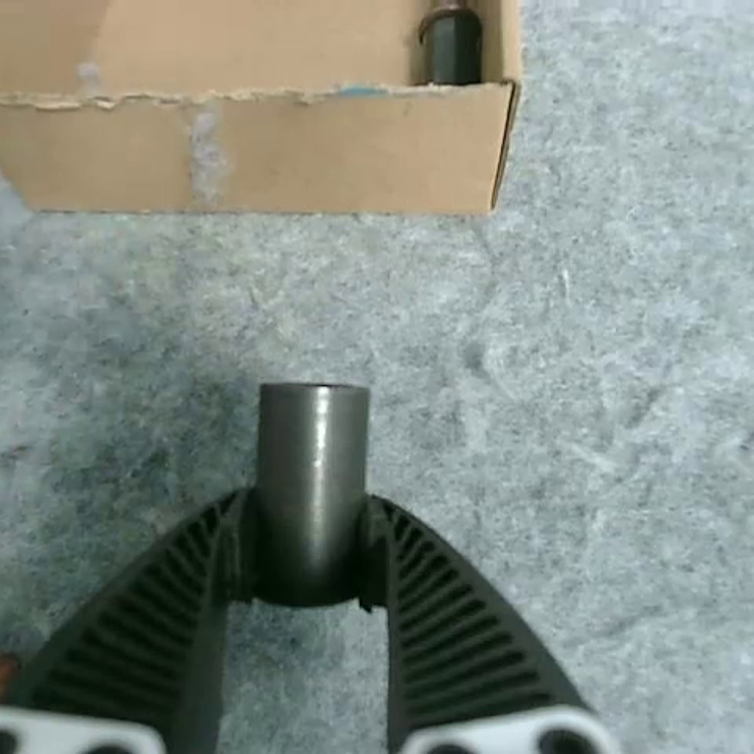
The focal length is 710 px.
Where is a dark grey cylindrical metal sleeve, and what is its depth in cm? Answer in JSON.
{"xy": [314, 424], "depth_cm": 10.6}
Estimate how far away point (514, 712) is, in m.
0.079
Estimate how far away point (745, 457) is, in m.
0.181
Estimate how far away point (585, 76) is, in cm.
24.4
